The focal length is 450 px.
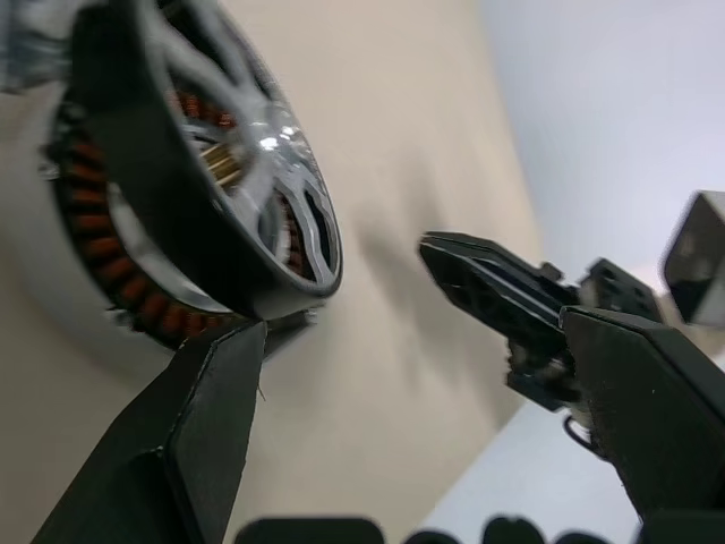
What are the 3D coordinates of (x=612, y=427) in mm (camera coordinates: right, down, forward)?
(47, 29, 83)

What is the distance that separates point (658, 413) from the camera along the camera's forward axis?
70 millimetres

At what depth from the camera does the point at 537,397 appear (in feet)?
0.686

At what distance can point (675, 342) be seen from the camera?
0.244 feet

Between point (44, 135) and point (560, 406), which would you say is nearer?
point (44, 135)

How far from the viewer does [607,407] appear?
3.38 inches

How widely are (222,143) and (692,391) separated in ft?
0.367

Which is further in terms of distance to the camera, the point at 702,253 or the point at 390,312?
the point at 390,312

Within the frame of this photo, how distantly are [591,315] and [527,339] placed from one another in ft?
0.335

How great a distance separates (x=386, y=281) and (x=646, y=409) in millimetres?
170

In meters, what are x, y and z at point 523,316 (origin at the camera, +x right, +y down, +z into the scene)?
(0.067, 0.018, 0.187)

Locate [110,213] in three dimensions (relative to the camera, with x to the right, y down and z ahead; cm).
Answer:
(-5.8, -1.4, 10.2)

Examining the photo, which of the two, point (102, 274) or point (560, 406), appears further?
point (560, 406)

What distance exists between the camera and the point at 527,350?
19.9 centimetres

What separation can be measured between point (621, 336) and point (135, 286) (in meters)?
0.103

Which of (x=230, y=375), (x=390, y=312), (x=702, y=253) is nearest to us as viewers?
(x=230, y=375)

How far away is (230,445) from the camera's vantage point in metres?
0.078

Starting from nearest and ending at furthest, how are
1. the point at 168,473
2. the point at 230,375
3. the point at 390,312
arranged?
the point at 168,473 < the point at 230,375 < the point at 390,312

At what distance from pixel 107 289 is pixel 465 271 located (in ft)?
0.438

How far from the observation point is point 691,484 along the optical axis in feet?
0.212

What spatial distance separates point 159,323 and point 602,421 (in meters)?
0.099

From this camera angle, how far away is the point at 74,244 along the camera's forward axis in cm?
10.0

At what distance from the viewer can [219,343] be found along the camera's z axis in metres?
0.079
